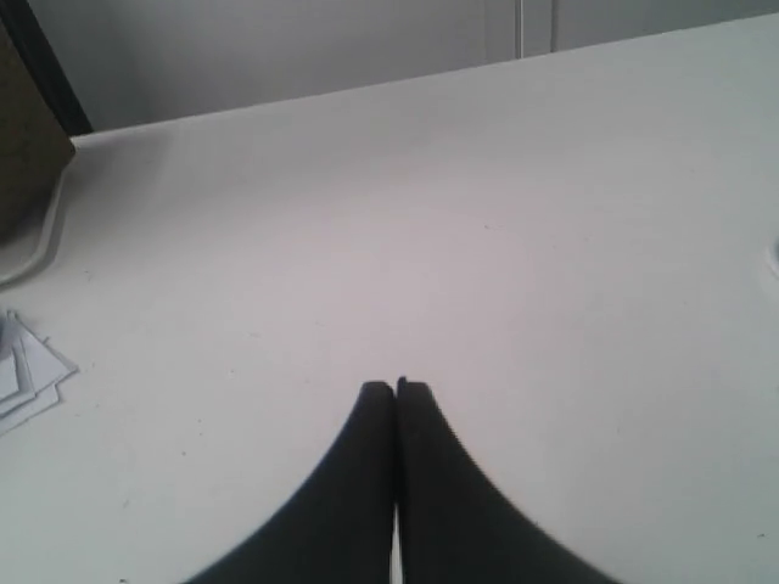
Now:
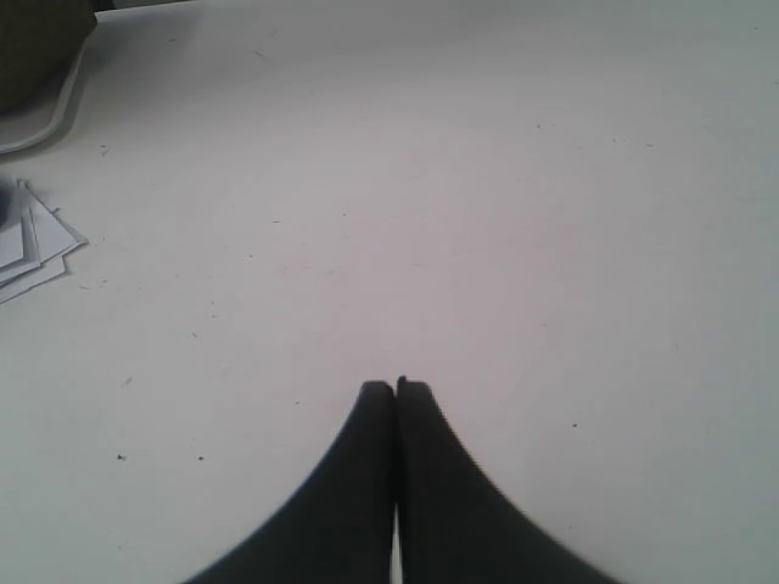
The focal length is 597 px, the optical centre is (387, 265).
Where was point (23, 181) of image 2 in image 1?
[13, 312]
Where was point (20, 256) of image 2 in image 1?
[14, 388]
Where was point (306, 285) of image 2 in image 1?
[284, 394]
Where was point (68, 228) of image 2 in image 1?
[59, 355]
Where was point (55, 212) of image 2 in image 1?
[45, 341]
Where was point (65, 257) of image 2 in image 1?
[57, 385]
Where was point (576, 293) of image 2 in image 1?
[526, 383]
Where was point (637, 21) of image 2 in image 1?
[564, 119]
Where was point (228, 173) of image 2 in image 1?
[206, 289]
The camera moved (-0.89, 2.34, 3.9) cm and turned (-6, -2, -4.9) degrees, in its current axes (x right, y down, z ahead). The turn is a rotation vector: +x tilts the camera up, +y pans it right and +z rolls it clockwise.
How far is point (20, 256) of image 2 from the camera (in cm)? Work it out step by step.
Same point in image 1: (14, 388)
Lens distortion: small
Without the rotation = (14, 388) rotated by (6, 2, 4.9) degrees = (41, 292)
Disparity in y = 292 - 256 = 36 px
Pixels from centre = 292 - 265 = 27 px
Depth = (focal length * move down - pixels from centre * move ahead) / disparity = (597 * 2.34 - 27 * 3.9) / 36 = (1396.98 - 105.3) / 36 = 1291.68 / 36 = 35.9 cm
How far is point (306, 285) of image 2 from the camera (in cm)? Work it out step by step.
Same point in image 1: (284, 394)
Lens distortion: small
Without the rotation = (284, 394) rotated by (6, 2, 4.9) degrees = (299, 321)
Disparity in y = 321 - 285 = 36 px
Pixels from centre = 321 - 265 = 56 px
Depth = (focal length * move down - pixels from centre * move ahead) / disparity = (597 * 2.34 - 56 * 3.9) / 36 = (1396.98 - 218.4) / 36 = 1178.58 / 36 = 32.7 cm
